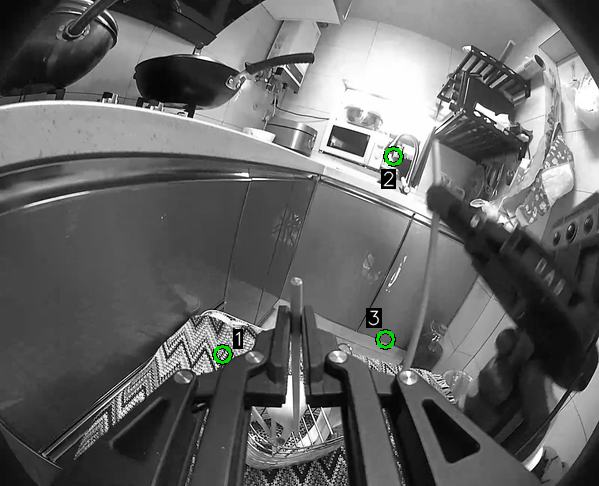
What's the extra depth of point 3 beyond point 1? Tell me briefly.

That's about 742 mm.

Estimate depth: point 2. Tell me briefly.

Somewhere near 1272 mm.

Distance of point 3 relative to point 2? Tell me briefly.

Around 1096 mm, point to point.

